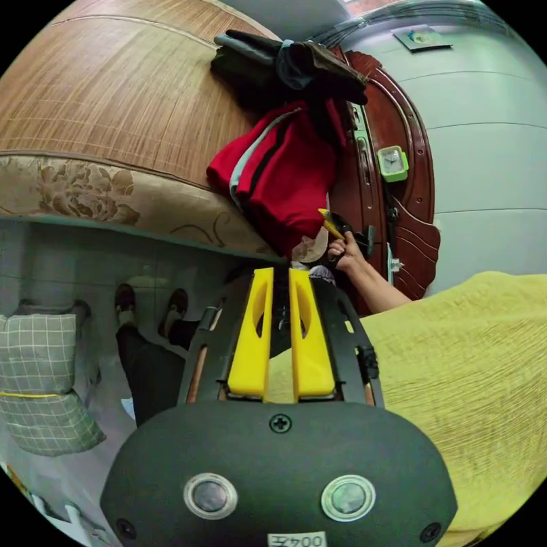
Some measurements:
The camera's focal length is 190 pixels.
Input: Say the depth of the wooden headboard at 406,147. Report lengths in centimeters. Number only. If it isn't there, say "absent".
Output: 74.7
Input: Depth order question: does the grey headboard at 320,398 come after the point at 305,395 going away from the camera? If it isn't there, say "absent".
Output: absent
